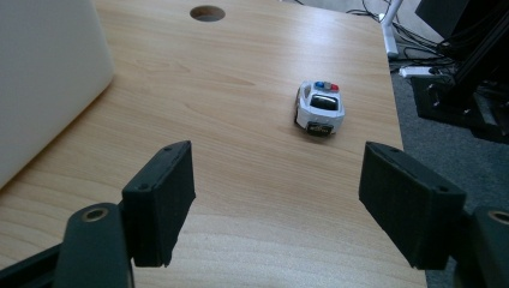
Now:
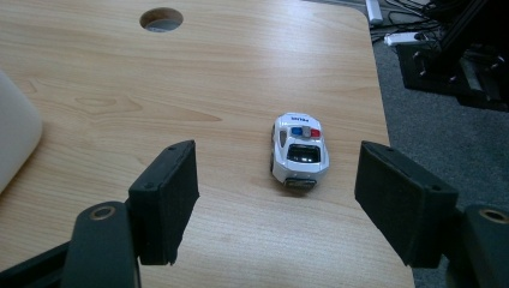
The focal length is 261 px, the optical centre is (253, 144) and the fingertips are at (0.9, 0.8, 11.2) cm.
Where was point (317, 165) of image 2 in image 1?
[335, 112]
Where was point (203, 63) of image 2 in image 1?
[241, 45]
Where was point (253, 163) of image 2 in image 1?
[280, 117]
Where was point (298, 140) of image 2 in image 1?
[319, 91]
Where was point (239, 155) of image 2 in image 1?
[268, 110]
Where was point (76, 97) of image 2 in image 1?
[137, 59]
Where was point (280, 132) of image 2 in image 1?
[304, 89]
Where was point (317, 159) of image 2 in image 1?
[335, 108]
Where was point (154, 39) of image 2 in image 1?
[201, 26]
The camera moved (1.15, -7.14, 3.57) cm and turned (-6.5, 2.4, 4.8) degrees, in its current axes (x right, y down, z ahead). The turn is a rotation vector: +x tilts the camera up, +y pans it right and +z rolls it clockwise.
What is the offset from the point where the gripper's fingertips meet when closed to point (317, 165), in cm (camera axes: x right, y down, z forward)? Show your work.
Same point in image 1: (335, 112)
Lens distortion: small
Corrected for the turn = (335, 112) rotated by (6.5, -2.4, -4.8) degrees = (321, 76)
Shift in y = 76 - 165 = -89 px
Pixels from centre = 76 - 144 = -68 px
Depth = (focal length · move down - pixels from centre · move ahead) / shift = (261 · (-7.14) - (-68) · 3.57) / (-89) = (-1863.54 - (-242.76)) / (-89) = -1620.78 / (-89) = 18.2 cm
Right of the camera = (x - centre x) · depth / focal length = (317 - 253) · 18.2 / 261 = 4.5 cm
Down from the camera = (y - centre y) · depth / focal length = (165 - 144) · 18.2 / 261 = 1.5 cm
Offset = (right, down, depth) - fingertips = (4.5, 1.5, 18.2) - (0.9, 0.8, 11.2) = (3.6, 0.7, 7.0) cm
If I closed now, would that point be between the fingertips? no
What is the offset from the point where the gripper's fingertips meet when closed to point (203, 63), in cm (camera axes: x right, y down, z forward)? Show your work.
Same point in image 1: (241, 45)
Lens distortion: small
Corrected for the turn = (241, 45) rotated by (6.5, -2.4, -4.8) degrees = (219, 11)
Shift in y = 11 - 63 = -52 px
Pixels from centre = 11 - 144 = -133 px
Depth = (focal length · move down - pixels from centre · move ahead) / shift = (261 · (-7.14) - (-133) · 3.57) / (-52) = (-1863.54 - (-474.81)) / (-52) = -1388.73 / (-52) = 26.7 cm
Right of the camera = (x - centre x) · depth / focal length = (203 - 253) · 26.7 / 261 = -5.1 cm
Down from the camera = (y - centre y) · depth / focal length = (63 - 144) · 26.7 / 261 = -8.3 cm
Offset = (right, down, depth) - fingertips = (-5.1, -8.3, 26.7) - (0.9, 0.8, 11.2) = (-6.0, -9.1, 15.5) cm
If I closed now, would that point be between the fingertips? no
